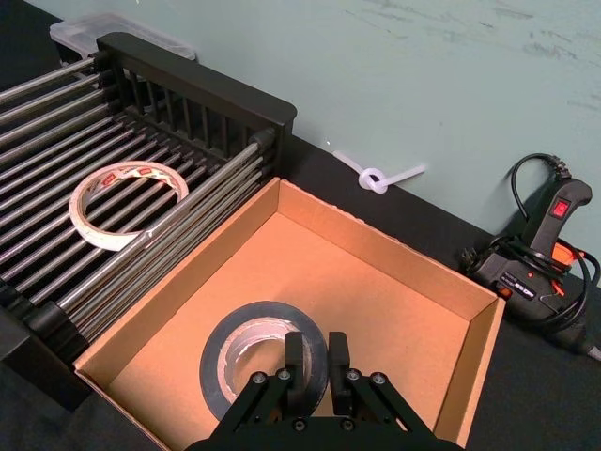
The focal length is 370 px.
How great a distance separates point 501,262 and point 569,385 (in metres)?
0.098

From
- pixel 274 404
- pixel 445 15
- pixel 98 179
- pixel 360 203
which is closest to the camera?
pixel 274 404

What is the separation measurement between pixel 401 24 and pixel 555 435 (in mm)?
310

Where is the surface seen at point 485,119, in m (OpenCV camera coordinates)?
(0.144, -0.088, 0.289)

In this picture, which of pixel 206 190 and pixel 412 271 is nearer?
pixel 206 190

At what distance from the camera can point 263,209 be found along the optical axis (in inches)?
12.40

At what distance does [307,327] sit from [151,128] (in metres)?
0.298

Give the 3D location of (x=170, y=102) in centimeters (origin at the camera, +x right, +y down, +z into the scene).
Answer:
(-12.4, -12.0, 34.5)

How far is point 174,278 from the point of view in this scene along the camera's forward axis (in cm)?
24.3

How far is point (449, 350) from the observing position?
0.271 meters

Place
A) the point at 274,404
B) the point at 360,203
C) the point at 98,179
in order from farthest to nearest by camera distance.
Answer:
the point at 360,203, the point at 98,179, the point at 274,404

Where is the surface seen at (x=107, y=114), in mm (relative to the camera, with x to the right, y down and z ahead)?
(-203, -122, 382)

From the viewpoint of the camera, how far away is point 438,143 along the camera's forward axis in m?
0.324

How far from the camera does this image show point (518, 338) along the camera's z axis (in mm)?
283

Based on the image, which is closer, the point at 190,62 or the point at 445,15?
the point at 445,15

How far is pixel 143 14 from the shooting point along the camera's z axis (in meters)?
0.451

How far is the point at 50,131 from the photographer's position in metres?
0.339

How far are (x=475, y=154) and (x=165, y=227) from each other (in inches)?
9.95

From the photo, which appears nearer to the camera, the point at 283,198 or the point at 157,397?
the point at 157,397

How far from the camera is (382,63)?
0.310 metres

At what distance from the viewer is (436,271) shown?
27.7 centimetres

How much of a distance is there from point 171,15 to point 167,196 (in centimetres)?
24.3

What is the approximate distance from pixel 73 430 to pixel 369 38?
0.347m
